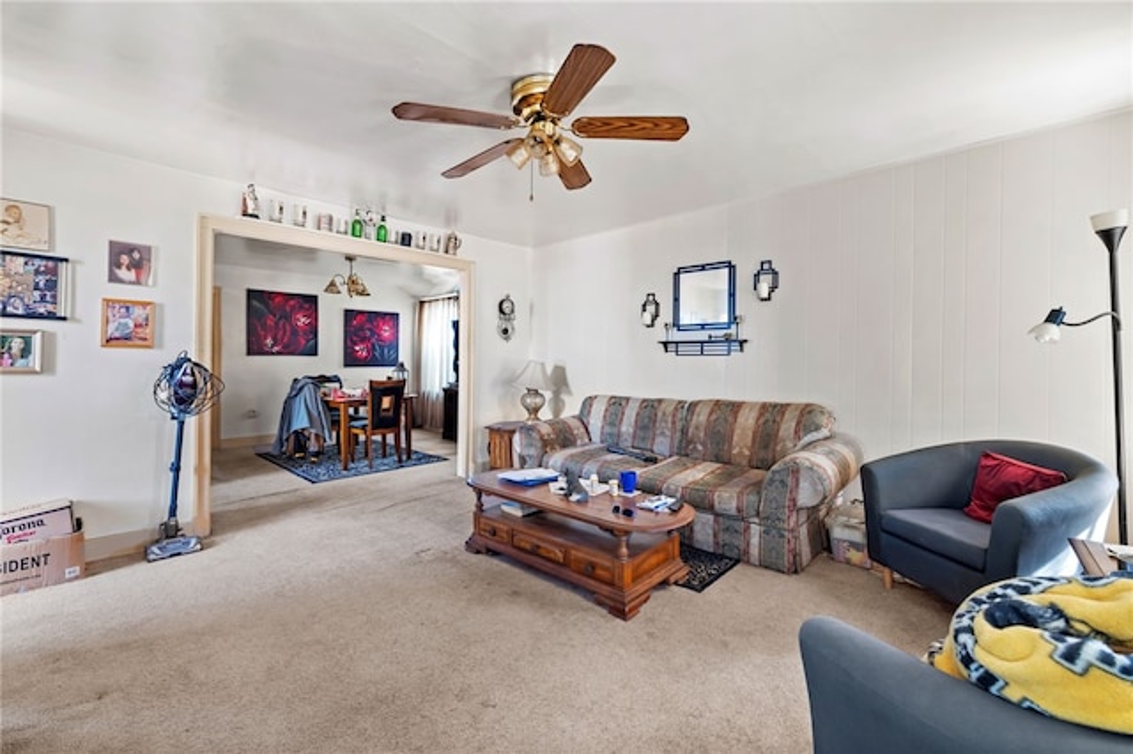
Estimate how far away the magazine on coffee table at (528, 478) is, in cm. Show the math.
Opposite edges: (499, 480), (559, 475)
Actual span ≈ 37.5 cm
Apparent span = √((559 - 499)² + (480 - 475)²) = 60 px
Focal length ≈ 480 px
Depth = focal length × actual span / apparent span = 480 × 37.5 / 60 = 300.0 cm
